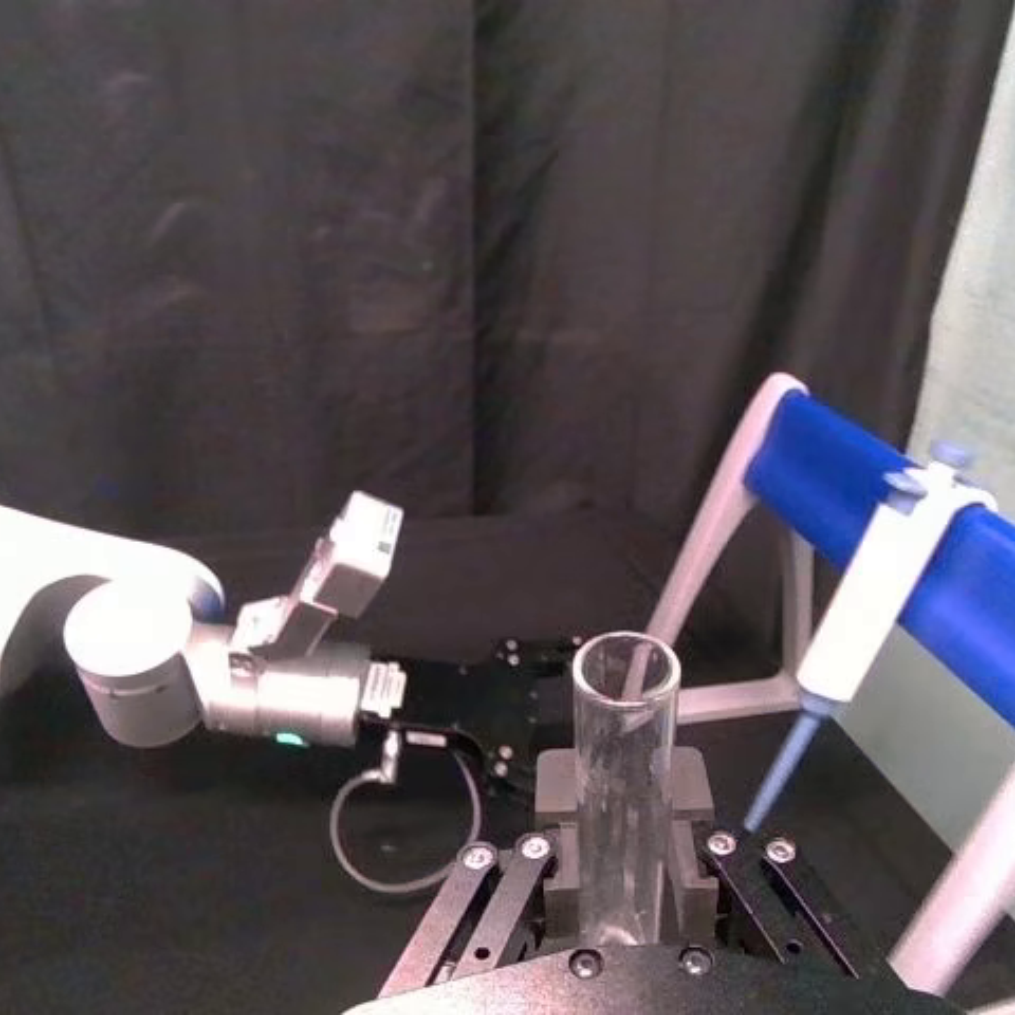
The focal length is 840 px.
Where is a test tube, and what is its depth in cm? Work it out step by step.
Location: (626, 671)
Opposite edges: (576, 788), (671, 788)
Size in the image = 671 − 576 = 95 px
Real size ≈ 1.6 cm
Depth = focal length × real size / size in the image = 840 × 1.6 / 95 = 14.1 cm
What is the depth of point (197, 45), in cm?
63.9
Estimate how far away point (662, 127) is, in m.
0.770
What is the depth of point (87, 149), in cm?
65.4
